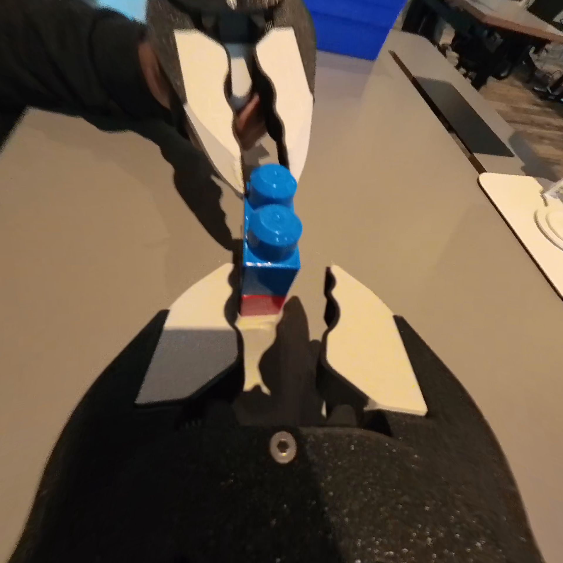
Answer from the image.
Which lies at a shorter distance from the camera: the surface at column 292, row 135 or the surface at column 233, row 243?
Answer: surface at column 292, row 135
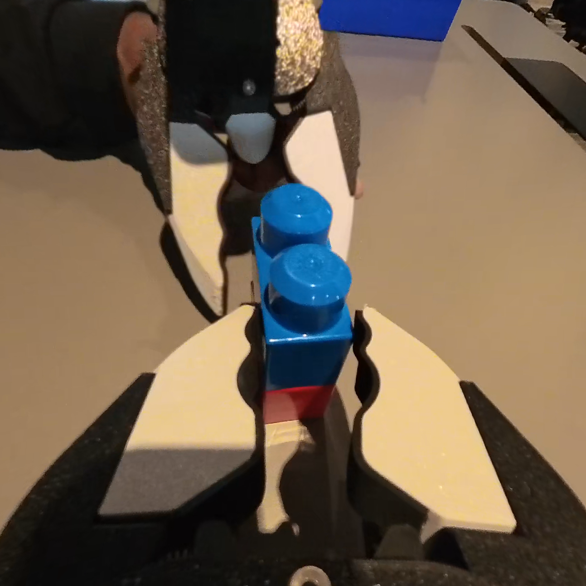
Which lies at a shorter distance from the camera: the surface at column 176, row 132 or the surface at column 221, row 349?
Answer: surface at column 221, row 349
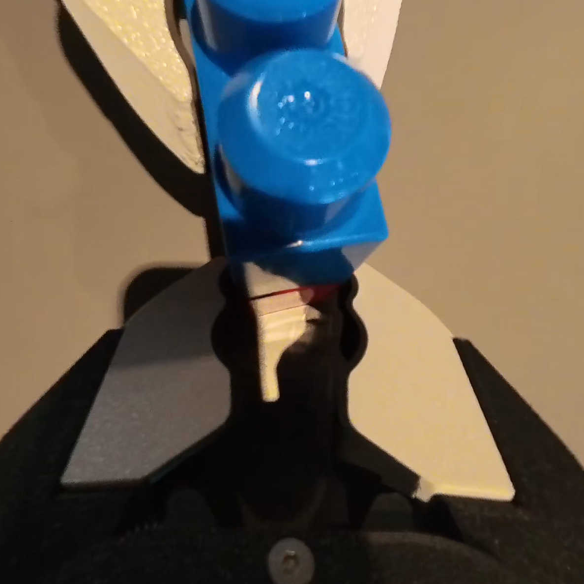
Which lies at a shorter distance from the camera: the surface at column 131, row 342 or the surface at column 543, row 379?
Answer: surface at column 131, row 342
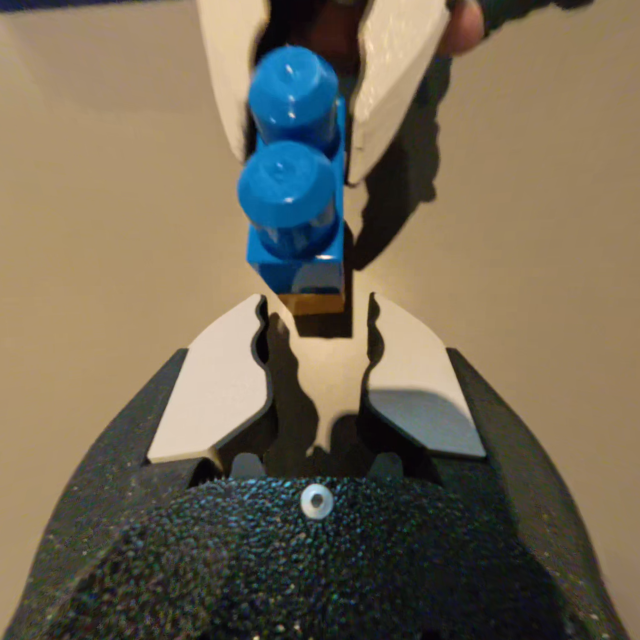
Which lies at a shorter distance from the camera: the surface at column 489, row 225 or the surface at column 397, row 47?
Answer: surface at column 397, row 47
